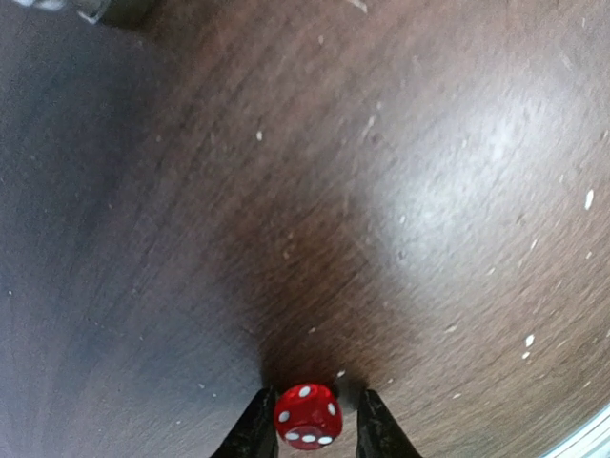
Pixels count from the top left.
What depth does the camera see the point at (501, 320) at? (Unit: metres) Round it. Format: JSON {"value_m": 0.08}
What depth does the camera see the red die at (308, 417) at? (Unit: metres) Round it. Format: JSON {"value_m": 0.08}
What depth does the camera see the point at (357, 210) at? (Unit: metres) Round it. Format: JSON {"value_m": 0.07}
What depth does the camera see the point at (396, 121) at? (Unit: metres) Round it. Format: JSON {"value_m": 0.06}
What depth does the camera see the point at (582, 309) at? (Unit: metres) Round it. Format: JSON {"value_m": 0.08}
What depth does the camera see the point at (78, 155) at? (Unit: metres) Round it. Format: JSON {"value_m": 0.06}
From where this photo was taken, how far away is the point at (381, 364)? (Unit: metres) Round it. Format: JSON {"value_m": 0.09}
